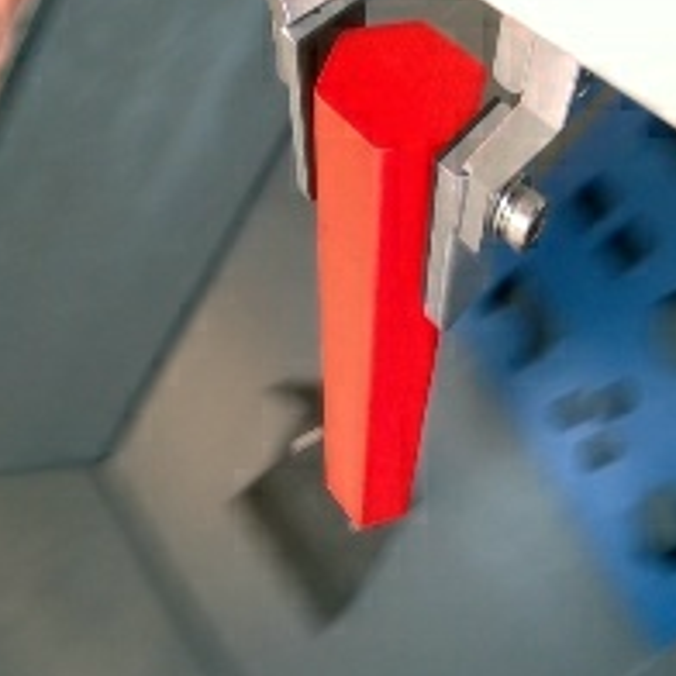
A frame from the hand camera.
Query: Is it point <519, 522> or point <94, 98> that's farther from the camera?
(1) point <94, 98> (2) point <519, 522>
Result: (1) point <94, 98>
Query: depth from camera for point <43, 315>
(1) 15.8 cm (2) 23.9 cm (3) 54.5 cm (4) 36.1 cm
Result: (3) 54.5 cm
Query: Please report the distance between the lens and point <512, 505>.
(1) 42.3 cm (2) 25.1 cm (3) 71.3 cm
Result: (1) 42.3 cm
